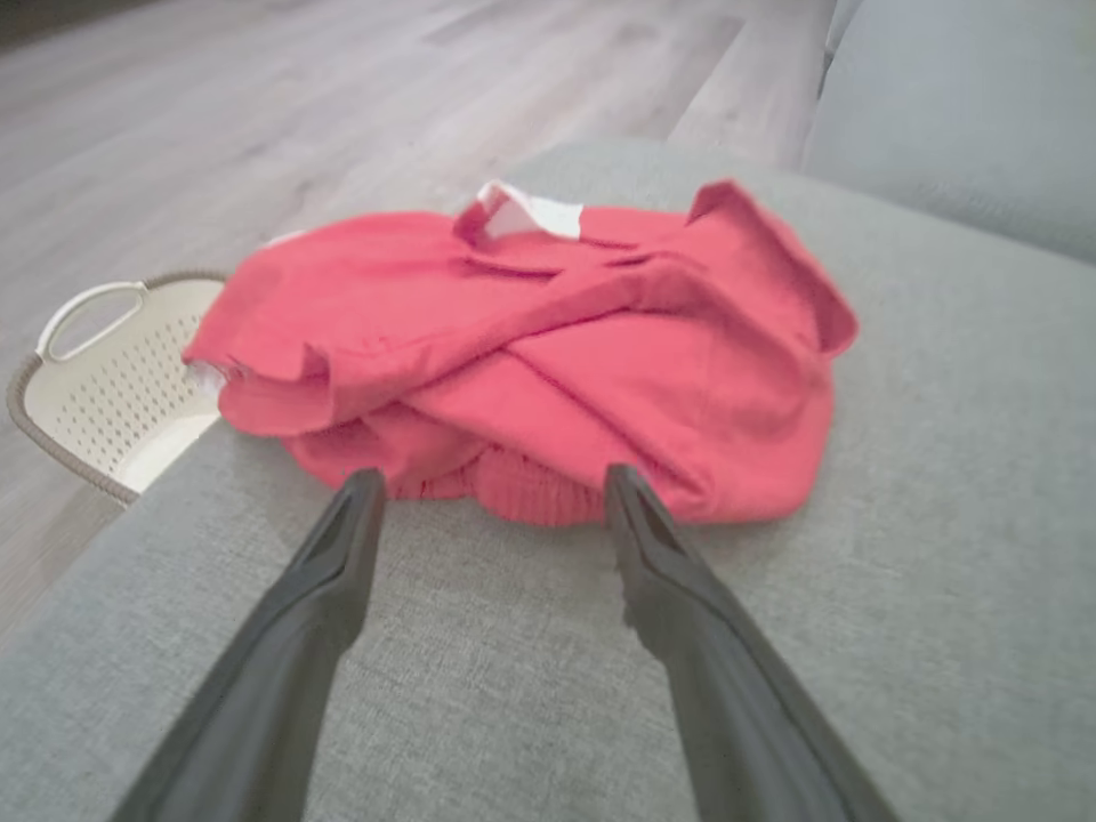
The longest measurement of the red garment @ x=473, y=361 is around 0.214 meters.
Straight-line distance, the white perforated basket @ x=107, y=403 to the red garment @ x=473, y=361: 0.574 meters.
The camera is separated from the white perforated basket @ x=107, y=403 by 0.566 meters.
